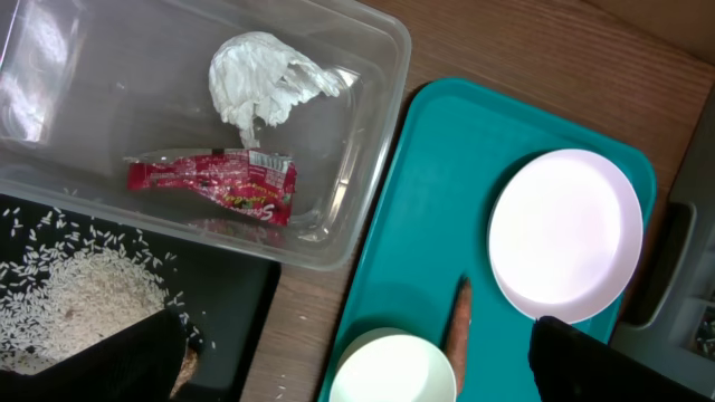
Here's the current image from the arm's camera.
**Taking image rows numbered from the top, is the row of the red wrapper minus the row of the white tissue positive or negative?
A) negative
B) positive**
B

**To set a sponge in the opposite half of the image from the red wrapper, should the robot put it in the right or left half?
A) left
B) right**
B

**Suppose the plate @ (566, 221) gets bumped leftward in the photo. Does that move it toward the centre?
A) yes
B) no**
A

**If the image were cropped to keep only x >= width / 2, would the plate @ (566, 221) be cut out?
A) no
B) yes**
A

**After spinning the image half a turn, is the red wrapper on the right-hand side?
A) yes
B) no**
A

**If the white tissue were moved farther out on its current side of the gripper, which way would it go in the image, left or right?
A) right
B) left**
B

